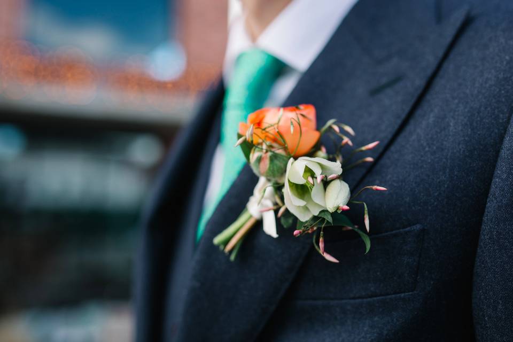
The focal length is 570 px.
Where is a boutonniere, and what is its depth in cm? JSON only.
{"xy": [297, 177], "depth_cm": 30.5}
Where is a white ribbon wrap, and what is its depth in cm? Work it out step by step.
Location: (263, 204)
Edge pixels: (258, 178), (270, 235)
Size in pixels = √((270 - 258)² + (235 - 178)²) = 58 px
Actual size ≈ 3.6 cm
Depth = focal length · actual size / size in pixels = 570 · 3.6 / 58 = 35.4 cm
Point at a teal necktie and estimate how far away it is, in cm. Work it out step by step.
Location: (236, 111)
Edge pixels: (198, 239), (261, 50)
Size in pixels = √((261 - 198)² + (239 - 50)²) = 199 px
Actual size ≈ 16.1 cm
Depth = focal length · actual size / size in pixels = 570 · 16.1 / 199 = 46.1 cm
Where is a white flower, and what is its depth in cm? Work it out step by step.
Location: (304, 192)
Edge pixels: (296, 217), (317, 157)
Size in pixels = √((317 - 296)² + (217 - 157)²) = 64 px
Actual size ≈ 3.4 cm
Depth = focal length · actual size / size in pixels = 570 · 3.4 / 64 = 30.3 cm
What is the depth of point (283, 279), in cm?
37.3
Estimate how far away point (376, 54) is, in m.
0.399
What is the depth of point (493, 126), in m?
0.336
